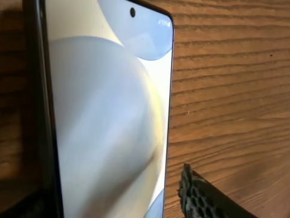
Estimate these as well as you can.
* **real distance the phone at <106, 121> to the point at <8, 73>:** 4.2 cm
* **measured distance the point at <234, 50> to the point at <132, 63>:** 9.7 cm
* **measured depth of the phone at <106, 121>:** 8.1 cm
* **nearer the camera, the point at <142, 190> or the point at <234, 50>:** the point at <142, 190>
